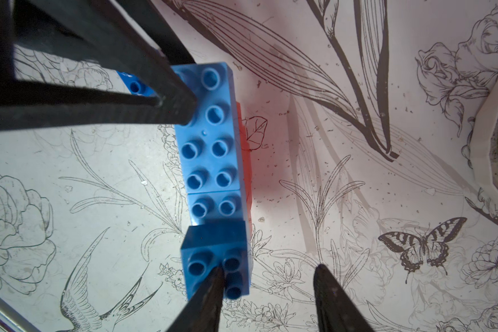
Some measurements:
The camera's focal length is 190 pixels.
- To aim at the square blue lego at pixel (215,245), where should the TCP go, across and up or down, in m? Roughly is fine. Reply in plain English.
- 0.03 metres to the left and 0.01 metres up, then it's aligned.
